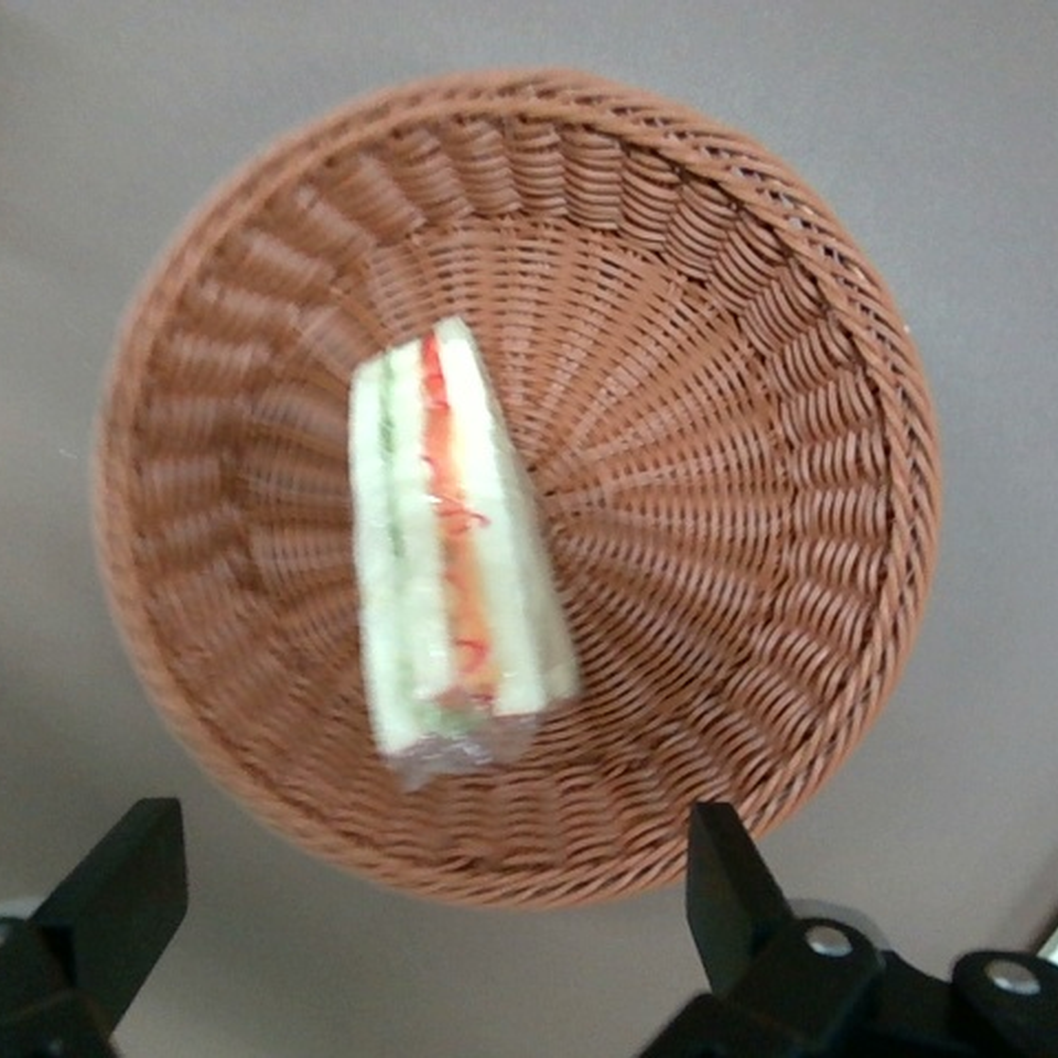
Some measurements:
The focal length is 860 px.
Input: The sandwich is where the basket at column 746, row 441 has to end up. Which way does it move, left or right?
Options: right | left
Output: left
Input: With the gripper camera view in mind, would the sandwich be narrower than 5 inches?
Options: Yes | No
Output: Yes
